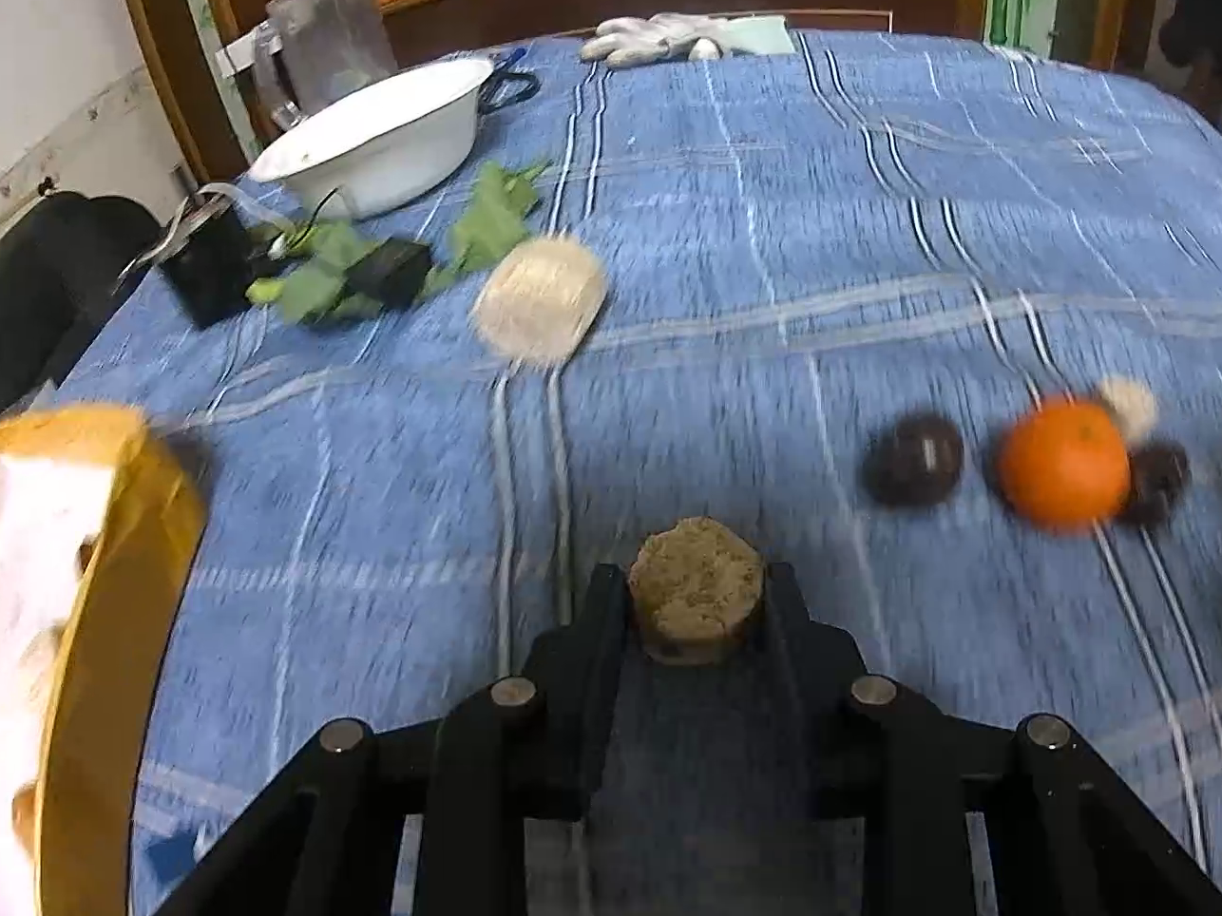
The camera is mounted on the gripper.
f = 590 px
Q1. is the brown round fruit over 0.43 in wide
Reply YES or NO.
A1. YES

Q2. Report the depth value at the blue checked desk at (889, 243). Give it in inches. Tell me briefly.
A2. I'd estimate 8.3 in.

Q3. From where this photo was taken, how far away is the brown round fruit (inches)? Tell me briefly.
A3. It's roughly 4.4 in from the lens.

